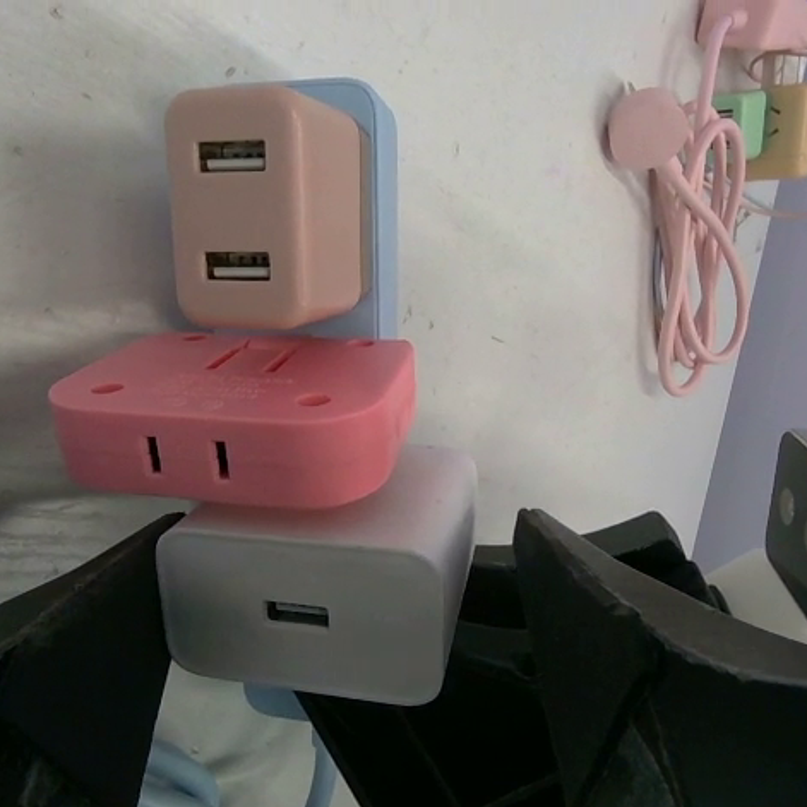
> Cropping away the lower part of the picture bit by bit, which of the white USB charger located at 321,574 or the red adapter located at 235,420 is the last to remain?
the red adapter
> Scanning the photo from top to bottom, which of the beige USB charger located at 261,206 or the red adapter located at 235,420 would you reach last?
the red adapter
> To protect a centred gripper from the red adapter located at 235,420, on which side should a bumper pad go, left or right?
left
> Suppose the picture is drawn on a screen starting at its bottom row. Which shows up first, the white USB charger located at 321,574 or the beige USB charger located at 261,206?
the white USB charger
